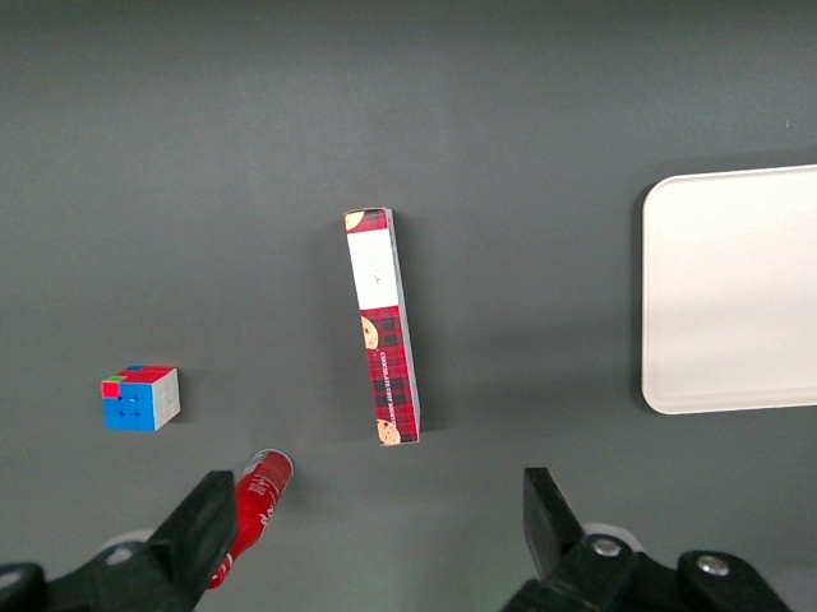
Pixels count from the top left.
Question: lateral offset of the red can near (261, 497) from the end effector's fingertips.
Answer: Left by 137 millimeters.

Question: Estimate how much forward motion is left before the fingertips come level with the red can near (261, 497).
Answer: 303 millimeters.

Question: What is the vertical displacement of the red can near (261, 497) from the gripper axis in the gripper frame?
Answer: Down by 185 millimeters.

